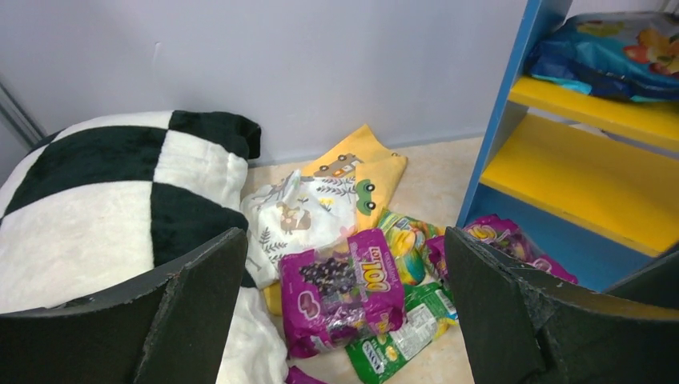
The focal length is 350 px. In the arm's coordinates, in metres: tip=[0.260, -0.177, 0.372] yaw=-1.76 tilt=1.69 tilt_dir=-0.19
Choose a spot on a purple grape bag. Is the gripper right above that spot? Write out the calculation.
Purple grape bag: pixel (344, 288)
Spot straight below the gripper: (347, 378)
Offset right in the picture ≈ -0.003 m
Offset up in the picture ≈ 0.145 m
Picture right, in the arm's axes = (cos(yaw), sin(yaw)) = (cos(-1.76), sin(-1.76)) = (-0.188, -0.982)
Picture up, in the arm's axes = (-sin(yaw), cos(yaw)) = (0.982, -0.188)
Move = offset right × picture right + offset up × picture up = -0.003 × (-0.188, -0.982) + 0.145 × (0.982, -0.188) = (0.143, -0.024) m
Target = tip + move = (0.260, -0.177) + (0.143, -0.024) = (0.403, -0.201) m
Distance to move = √(0.143² + (-0.024)²) = 0.145 m
Lined up (within 0.02 m)? 0.145 ≥ 0.02, so no
